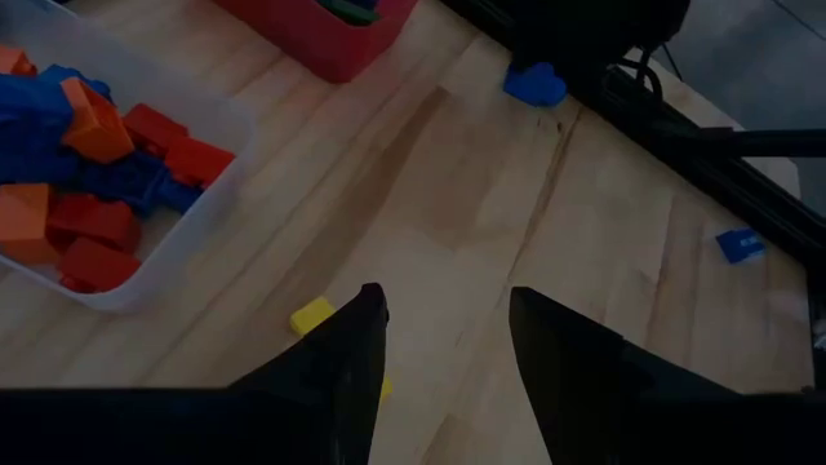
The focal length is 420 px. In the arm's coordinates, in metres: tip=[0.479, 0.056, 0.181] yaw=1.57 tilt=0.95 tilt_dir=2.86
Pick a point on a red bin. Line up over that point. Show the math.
Red bin: at (333, 47)
Spot straight below the gripper: (329, 409)
Error right in the image ~ -0.036 m
Error up in the image ~ 0.253 m
Image right, in the arm's axes = (cos(yaw), sin(yaw)) = (cos(1.57), sin(1.57)) = (0.001, 1.000)
Image up, in the arm's axes = (-sin(yaw), cos(yaw)) = (-1.000, 0.001)
Move = error right * image right + error up * image up = -0.036 * (0.001, 1.000) + 0.253 * (-1.000, 0.001) = (-0.253, -0.036) m
New position = tip + move = (0.479, 0.056) + (-0.253, -0.036) = (0.226, 0.020) m
Length of the move = sqrt((-0.253)**2 + (-0.036)**2) = 0.256 m
Lined up already (within 0.02 m)? 0.256 >= 0.02, so no
